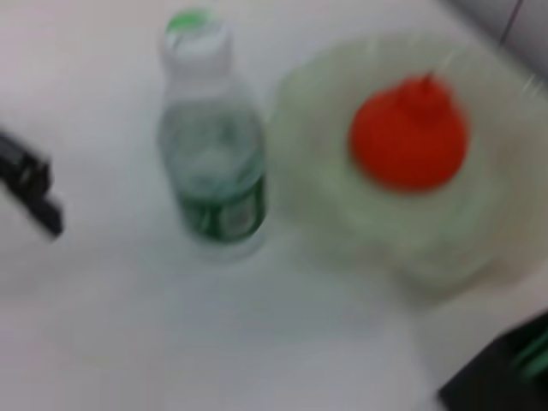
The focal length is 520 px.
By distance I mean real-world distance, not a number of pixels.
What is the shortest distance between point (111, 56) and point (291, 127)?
20.0 centimetres

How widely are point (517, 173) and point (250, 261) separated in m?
0.21

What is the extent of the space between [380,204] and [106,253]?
0.20 metres

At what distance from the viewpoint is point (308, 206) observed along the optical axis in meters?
0.38

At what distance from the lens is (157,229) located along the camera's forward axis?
37.0 cm

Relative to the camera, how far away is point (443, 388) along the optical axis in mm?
298

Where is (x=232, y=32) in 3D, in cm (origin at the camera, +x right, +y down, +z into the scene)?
(-4.5, -16.4, 49.1)

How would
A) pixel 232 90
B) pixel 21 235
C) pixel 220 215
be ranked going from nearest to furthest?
pixel 232 90 < pixel 220 215 < pixel 21 235

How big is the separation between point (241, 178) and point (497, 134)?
223mm

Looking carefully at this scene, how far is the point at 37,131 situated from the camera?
0.42m

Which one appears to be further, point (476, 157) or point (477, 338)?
point (476, 157)

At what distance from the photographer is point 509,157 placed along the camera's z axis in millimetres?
392

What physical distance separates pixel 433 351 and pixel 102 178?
0.866 feet

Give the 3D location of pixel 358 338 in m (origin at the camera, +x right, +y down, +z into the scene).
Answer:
(0.050, 0.083, 0.328)

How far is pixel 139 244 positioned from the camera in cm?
36.3

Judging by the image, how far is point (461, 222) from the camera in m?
0.37

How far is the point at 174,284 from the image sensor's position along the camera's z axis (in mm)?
347

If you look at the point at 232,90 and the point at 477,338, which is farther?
the point at 477,338

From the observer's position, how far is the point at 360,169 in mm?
392

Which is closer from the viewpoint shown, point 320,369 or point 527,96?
point 320,369

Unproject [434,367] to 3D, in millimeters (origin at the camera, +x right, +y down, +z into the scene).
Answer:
(94, 98, 319)

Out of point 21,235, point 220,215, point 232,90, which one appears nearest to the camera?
point 232,90

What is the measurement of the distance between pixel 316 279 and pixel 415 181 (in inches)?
4.03
